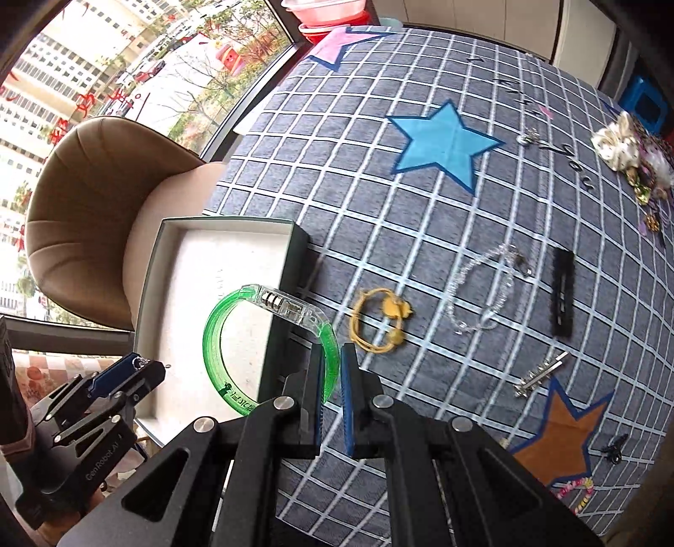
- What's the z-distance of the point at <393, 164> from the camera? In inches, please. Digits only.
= 9.3
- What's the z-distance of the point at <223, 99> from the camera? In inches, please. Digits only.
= 36.5
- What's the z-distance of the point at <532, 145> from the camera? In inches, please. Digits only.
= 7.4
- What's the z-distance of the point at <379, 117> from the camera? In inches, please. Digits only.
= 9.9
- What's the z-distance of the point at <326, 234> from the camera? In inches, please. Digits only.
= 9.7
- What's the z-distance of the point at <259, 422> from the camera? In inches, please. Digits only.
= 2.6
